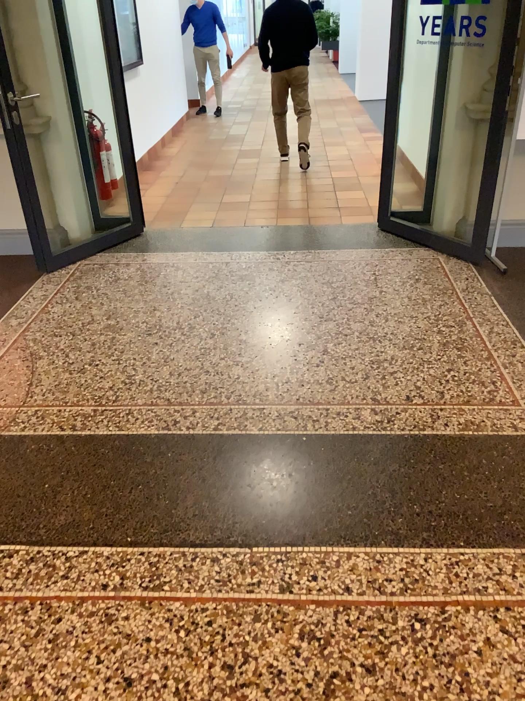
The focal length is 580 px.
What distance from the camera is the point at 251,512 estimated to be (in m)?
1.92

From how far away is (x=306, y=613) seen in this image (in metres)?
1.59

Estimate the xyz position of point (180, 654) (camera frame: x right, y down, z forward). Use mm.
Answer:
(-209, 806, 1507)

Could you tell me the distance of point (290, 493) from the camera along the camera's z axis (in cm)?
200

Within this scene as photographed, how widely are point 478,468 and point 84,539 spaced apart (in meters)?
1.36

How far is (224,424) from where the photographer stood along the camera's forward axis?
7.70 feet

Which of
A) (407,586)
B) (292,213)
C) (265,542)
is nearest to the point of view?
(407,586)

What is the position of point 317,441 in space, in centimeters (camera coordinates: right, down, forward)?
(22, 38, 225)

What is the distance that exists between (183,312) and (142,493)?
4.63 ft

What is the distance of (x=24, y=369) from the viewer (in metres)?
2.78

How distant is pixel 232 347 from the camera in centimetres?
288

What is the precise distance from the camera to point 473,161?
3744 millimetres

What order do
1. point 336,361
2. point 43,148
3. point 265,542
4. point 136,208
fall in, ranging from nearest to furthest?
point 265,542 → point 336,361 → point 43,148 → point 136,208

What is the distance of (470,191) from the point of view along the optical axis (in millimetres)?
3801

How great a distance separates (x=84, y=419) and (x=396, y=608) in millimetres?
1431

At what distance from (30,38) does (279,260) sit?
6.68 feet

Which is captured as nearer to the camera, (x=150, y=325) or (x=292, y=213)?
(x=150, y=325)

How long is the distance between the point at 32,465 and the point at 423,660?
148 cm

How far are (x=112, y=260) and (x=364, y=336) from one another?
195 centimetres

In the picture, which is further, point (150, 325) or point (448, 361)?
point (150, 325)

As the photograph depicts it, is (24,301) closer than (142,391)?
No

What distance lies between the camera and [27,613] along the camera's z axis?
5.33ft

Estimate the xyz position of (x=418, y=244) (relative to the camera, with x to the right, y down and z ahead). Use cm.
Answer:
(109, -69, 403)
